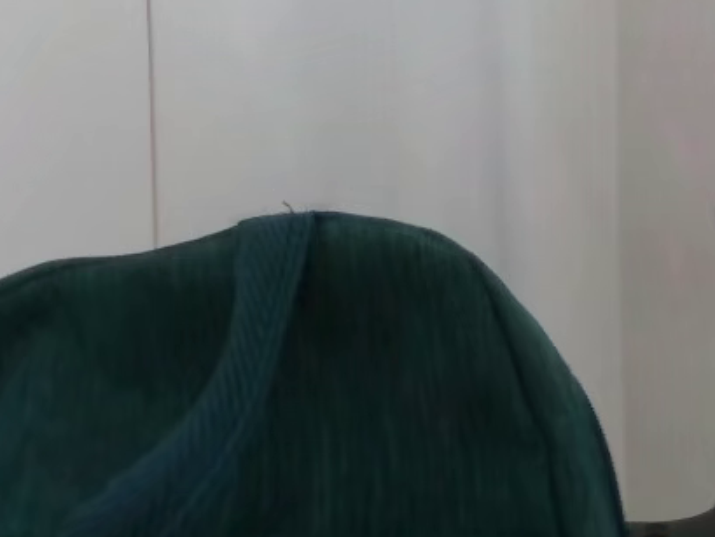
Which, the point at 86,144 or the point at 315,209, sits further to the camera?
the point at 315,209

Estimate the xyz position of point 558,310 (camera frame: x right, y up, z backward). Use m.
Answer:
(0.239, -0.051, -1.296)

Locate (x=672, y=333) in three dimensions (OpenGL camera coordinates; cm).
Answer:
(42.7, -9.0, -149.5)

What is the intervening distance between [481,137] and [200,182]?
475mm

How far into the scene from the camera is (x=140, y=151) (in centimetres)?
66.2

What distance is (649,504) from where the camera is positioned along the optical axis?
4.909ft

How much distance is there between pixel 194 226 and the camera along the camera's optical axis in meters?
0.703

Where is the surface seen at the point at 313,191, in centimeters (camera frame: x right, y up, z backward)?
(-3.4, 6.0, -83.4)

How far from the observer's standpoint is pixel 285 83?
80.7 centimetres

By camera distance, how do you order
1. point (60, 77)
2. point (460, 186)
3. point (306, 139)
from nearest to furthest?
point (60, 77), point (306, 139), point (460, 186)

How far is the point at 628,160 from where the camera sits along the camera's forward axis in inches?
60.38

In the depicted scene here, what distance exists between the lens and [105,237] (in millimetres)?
629

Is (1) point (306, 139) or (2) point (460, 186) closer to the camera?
(1) point (306, 139)

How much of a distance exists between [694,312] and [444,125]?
610mm

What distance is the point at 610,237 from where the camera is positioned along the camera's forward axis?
1.487m

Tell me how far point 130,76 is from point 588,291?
866 mm

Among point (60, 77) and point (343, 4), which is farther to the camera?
point (343, 4)

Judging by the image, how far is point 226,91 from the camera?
2.431 ft

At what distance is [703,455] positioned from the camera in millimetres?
1467

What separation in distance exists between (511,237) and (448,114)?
187 millimetres

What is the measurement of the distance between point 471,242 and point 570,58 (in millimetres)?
395

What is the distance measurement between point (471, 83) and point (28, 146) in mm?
605

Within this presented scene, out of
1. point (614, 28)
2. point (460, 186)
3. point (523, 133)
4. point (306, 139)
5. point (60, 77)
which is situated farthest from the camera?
point (614, 28)
